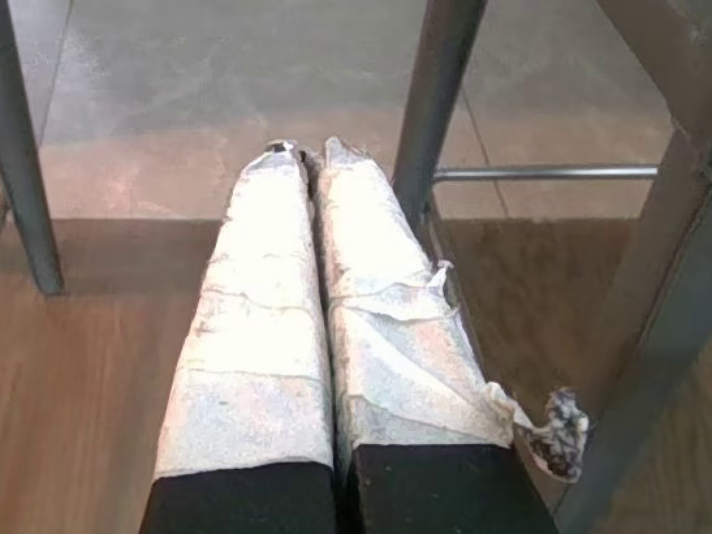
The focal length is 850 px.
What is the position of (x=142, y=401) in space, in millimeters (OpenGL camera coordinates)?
(-216, -136, -838)

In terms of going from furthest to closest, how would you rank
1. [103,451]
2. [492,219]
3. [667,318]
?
1. [492,219]
2. [103,451]
3. [667,318]

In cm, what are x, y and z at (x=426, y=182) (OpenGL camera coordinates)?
(6.9, 8.7, -88.5)

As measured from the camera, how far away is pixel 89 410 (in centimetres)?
82.1

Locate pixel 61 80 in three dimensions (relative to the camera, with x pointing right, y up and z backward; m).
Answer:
(-0.424, 0.269, -1.161)

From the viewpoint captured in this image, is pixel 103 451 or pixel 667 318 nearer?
pixel 667 318

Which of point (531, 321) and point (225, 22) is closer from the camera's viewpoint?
point (531, 321)

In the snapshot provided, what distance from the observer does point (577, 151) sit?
1.182m

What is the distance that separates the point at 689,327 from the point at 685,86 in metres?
0.115

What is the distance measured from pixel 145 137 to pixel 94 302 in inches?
11.30

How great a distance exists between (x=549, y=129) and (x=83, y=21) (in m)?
0.720

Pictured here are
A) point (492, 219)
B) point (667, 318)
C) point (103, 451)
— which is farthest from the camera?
point (492, 219)

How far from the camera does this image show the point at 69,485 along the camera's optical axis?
76.9 cm

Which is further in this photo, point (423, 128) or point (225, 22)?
point (225, 22)

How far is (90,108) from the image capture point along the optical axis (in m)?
1.129

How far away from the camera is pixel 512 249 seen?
1045 mm

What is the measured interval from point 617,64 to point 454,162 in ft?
1.229

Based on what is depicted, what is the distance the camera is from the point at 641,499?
84.9 centimetres

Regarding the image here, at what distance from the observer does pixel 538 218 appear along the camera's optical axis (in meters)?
1.085

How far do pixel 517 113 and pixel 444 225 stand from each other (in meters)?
0.251

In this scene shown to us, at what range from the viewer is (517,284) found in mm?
1007

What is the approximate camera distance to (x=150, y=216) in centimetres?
100.7

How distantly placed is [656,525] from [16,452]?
60.0cm
